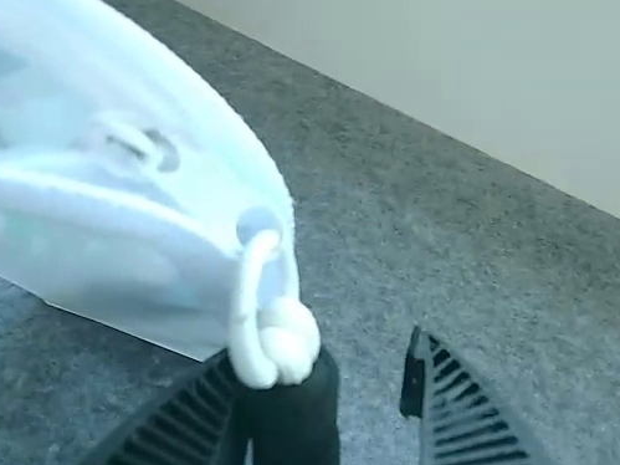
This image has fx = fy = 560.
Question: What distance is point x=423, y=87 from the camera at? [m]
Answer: 0.436m

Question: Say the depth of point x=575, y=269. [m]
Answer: 0.356m

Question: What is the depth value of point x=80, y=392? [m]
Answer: 0.241m

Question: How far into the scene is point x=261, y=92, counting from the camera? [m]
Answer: 0.437m

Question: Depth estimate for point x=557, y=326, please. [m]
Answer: 0.318m

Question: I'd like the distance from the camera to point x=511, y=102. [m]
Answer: 0.406m

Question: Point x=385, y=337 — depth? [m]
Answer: 0.291m

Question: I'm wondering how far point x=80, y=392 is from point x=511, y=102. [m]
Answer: 0.336m

